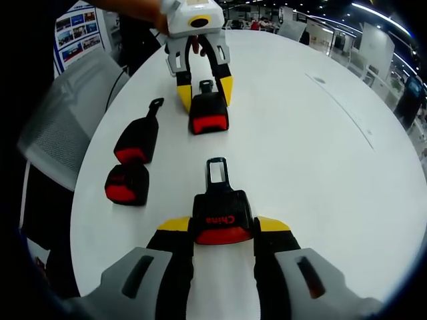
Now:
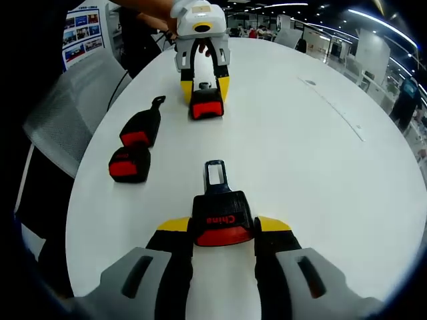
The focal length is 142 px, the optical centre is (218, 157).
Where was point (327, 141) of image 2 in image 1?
[339, 153]
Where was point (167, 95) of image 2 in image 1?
[166, 97]
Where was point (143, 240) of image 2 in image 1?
hidden
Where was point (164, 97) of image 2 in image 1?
[162, 100]
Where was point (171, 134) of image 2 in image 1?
[170, 147]
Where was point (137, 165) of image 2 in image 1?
[134, 189]
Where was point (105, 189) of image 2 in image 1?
[104, 209]
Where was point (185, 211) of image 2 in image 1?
hidden
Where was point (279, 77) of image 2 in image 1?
[287, 75]
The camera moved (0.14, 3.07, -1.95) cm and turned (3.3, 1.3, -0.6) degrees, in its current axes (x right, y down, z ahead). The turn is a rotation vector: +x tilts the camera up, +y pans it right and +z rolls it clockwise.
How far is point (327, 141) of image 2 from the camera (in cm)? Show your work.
In image 1: (339, 153)
Lens distortion: too large to triangulate
Depth ~ 18.2 cm
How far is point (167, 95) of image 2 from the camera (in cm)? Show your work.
In image 1: (166, 97)
Lens distortion: too large to triangulate
Depth ~ 28.4 cm
